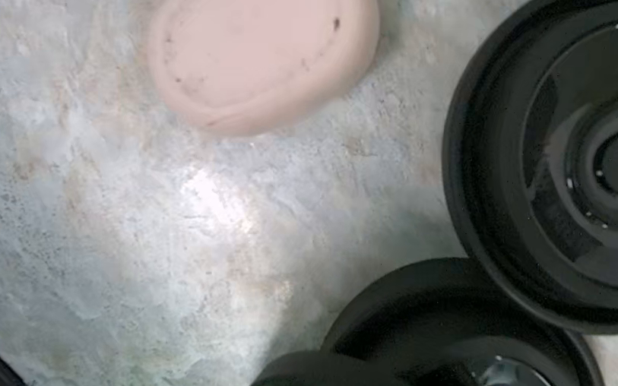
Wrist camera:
Along the camera's viewing axis, pixel (444, 14) is 14.1 cm out.
The distance from the camera to the black lids at (613, 153) is 11.0 cm.
Pixel (597, 256) is at a depth of 11.4 cm.
A string stretched from the black lids at (613, 153) to pixel (444, 14) would measure 6.0 cm.
